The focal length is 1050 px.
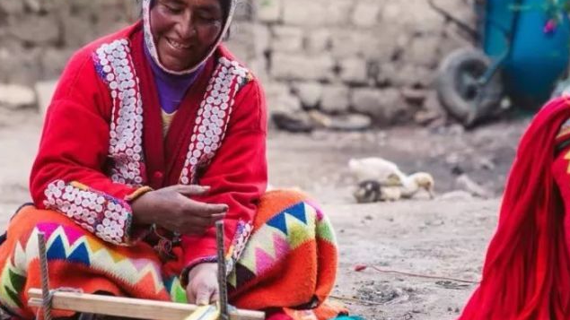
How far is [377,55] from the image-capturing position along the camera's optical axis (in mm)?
9099

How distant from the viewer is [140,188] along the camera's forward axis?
104 inches

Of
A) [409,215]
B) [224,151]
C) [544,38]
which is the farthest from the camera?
[544,38]

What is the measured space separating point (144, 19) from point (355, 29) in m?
6.30

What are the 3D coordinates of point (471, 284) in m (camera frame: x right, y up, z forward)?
(0.58, -0.39, 3.30)

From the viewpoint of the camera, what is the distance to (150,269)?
271 cm

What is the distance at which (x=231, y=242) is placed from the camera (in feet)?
8.92

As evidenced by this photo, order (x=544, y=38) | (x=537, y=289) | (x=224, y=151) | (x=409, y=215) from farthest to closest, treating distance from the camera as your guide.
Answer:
(x=544, y=38)
(x=409, y=215)
(x=224, y=151)
(x=537, y=289)

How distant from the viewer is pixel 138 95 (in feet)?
9.13

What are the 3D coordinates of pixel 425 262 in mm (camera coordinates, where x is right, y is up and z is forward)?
(487, -357, 3702)

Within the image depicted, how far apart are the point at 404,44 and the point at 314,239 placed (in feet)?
21.3

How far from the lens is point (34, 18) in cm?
915

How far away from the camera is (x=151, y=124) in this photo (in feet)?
9.19

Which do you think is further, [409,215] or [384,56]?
[384,56]

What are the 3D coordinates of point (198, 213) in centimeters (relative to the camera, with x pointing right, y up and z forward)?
(-21, -13, 256)

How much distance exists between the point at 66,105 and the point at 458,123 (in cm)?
638

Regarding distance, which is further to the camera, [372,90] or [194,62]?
[372,90]

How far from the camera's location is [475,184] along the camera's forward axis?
621 cm

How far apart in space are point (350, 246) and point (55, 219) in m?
1.67

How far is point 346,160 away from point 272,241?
466cm

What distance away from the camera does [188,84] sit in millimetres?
2836

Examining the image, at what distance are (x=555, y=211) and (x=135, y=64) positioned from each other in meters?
1.15

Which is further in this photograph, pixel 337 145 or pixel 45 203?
pixel 337 145
